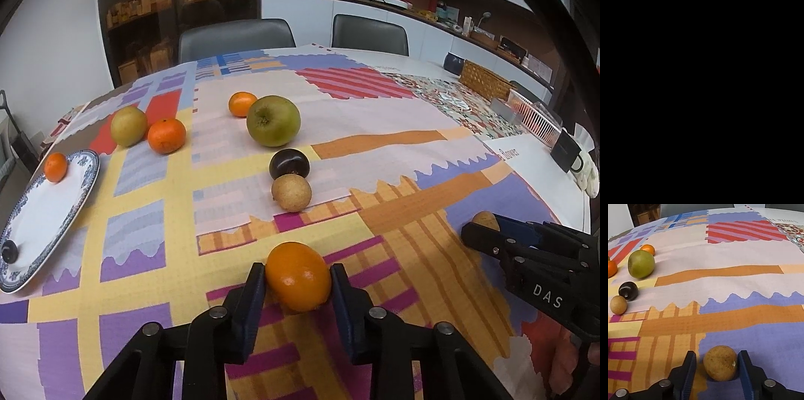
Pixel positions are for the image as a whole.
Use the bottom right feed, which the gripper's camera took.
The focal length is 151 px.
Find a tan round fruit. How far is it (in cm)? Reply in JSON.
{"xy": [720, 362], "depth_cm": 10.5}
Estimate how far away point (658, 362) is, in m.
0.131
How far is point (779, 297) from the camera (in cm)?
17.1
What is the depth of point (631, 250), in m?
0.338
